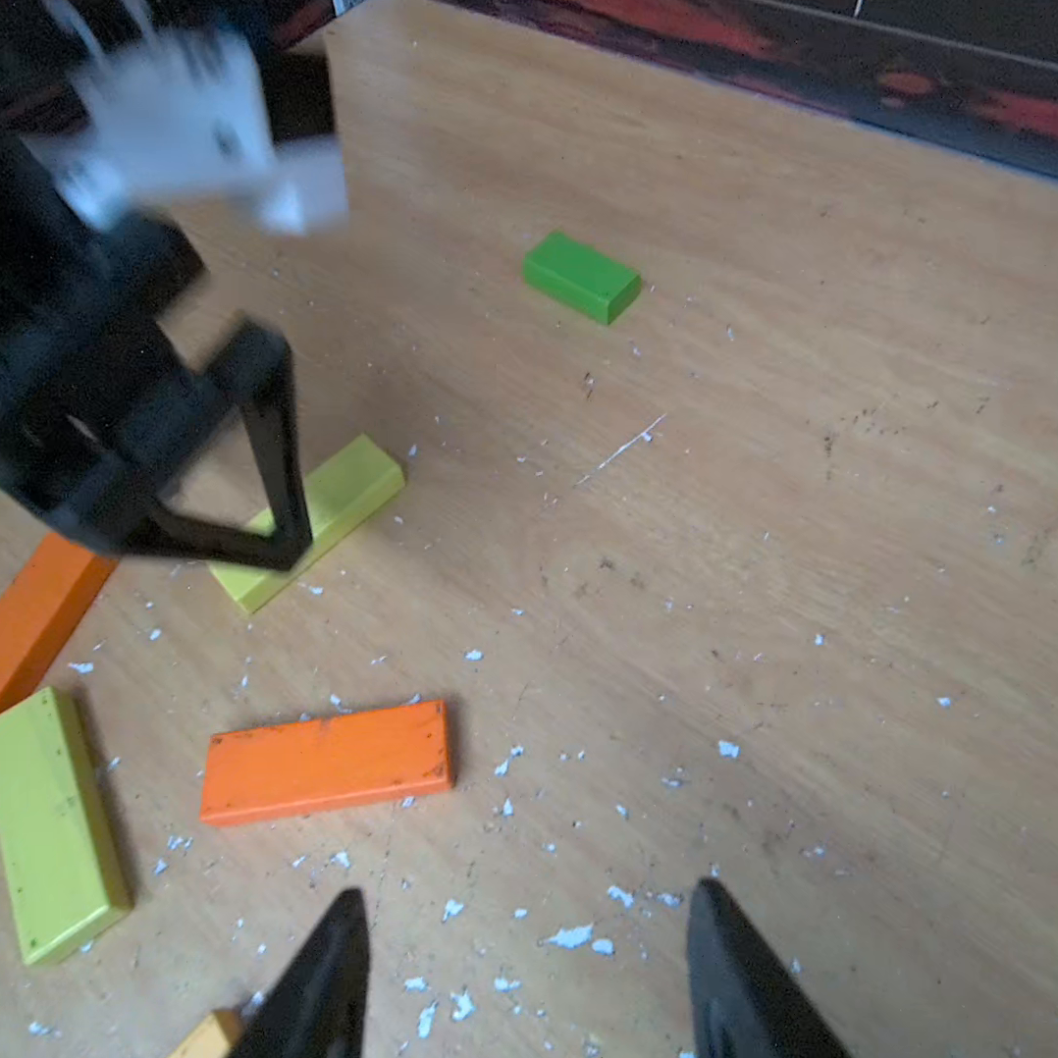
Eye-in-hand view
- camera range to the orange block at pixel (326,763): 239 mm
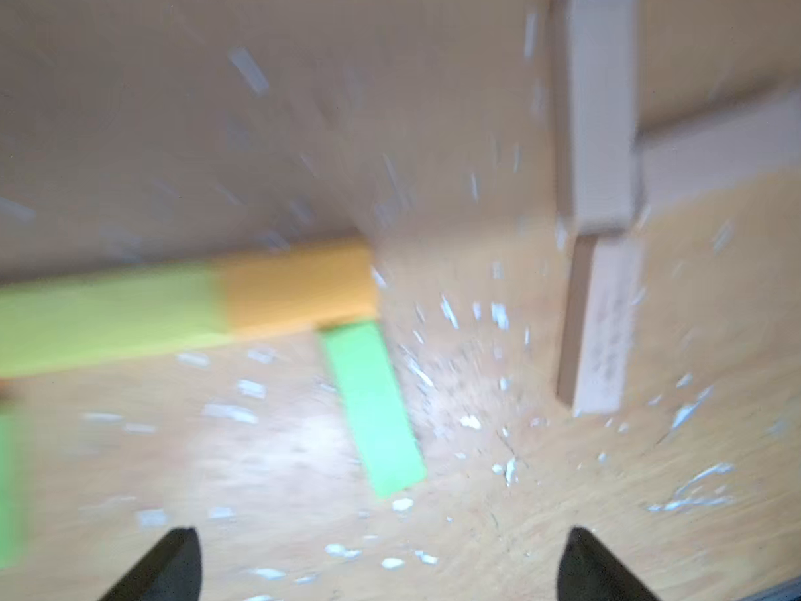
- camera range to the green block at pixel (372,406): 195 mm
